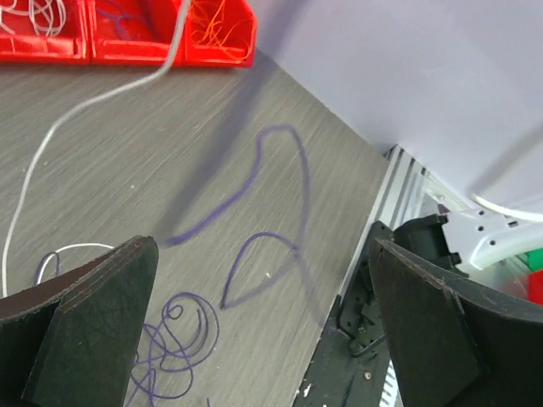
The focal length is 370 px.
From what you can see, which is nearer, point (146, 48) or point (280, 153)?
point (146, 48)

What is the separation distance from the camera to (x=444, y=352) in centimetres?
8.8

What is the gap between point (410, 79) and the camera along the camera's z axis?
0.63 metres

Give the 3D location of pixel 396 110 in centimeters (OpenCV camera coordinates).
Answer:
(23.3, -17.3, 68.4)

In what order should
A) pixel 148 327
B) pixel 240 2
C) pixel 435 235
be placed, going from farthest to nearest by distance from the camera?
1. pixel 240 2
2. pixel 435 235
3. pixel 148 327

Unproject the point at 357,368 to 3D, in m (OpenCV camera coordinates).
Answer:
(0.106, 0.204, 0.454)

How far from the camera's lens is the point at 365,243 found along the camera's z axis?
1.854 feet

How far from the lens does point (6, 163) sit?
0.37 m

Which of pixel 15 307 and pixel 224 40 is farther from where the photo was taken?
pixel 224 40

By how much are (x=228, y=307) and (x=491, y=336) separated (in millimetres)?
370

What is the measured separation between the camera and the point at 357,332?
0.48 m

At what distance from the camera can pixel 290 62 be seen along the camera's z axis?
679mm

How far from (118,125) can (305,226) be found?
279 millimetres

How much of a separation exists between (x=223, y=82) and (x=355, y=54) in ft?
0.81

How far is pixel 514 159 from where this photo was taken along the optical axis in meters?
0.65

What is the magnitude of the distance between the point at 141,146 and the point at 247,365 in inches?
11.26

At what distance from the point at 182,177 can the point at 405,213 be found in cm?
39.3

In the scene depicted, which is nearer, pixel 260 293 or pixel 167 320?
pixel 167 320

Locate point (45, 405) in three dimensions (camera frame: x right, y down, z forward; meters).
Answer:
(-0.047, 0.042, 0.075)

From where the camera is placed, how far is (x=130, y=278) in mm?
120

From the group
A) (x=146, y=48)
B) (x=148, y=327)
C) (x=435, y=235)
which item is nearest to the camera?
(x=148, y=327)

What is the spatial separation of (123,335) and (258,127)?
0.48m

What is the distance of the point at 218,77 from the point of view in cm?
57.2
